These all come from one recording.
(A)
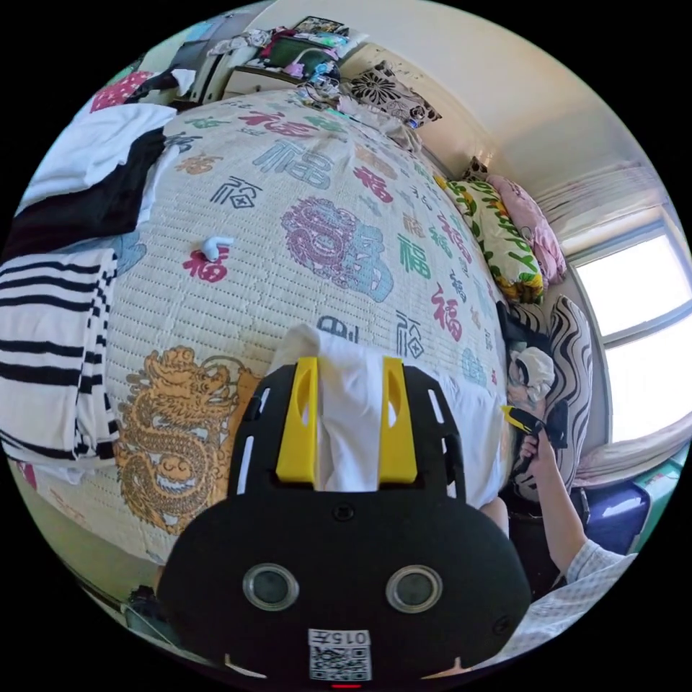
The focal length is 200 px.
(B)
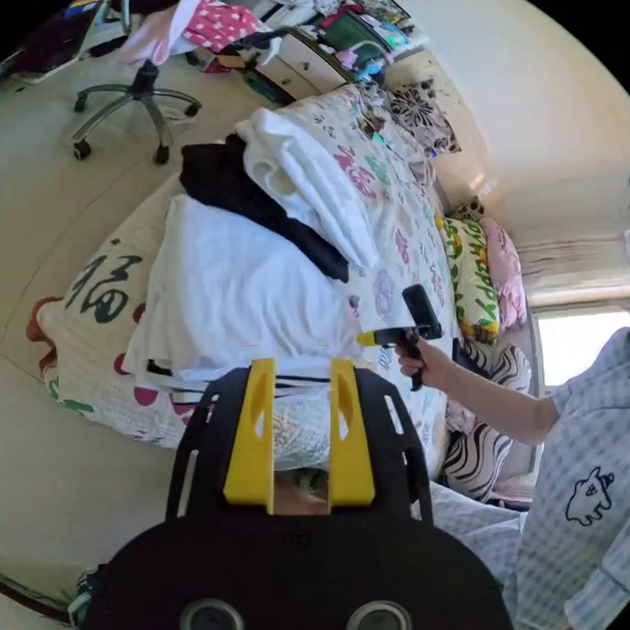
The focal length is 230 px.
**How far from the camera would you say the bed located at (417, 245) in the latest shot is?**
87.3 cm

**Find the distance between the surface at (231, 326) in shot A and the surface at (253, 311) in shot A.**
2.5 cm

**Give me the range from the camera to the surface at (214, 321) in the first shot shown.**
14.4 cm

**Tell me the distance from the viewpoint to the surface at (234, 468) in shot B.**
5.9 cm

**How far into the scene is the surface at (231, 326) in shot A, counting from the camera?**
15.1 cm

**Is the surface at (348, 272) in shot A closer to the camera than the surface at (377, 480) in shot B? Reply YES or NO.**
NO

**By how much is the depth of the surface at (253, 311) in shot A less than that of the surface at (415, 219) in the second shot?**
77.7 cm

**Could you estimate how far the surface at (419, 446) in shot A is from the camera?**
6.8 cm

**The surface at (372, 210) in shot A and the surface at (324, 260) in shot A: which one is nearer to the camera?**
The surface at (324, 260) in shot A

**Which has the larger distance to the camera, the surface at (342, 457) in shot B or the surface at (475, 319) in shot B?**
The surface at (475, 319) in shot B

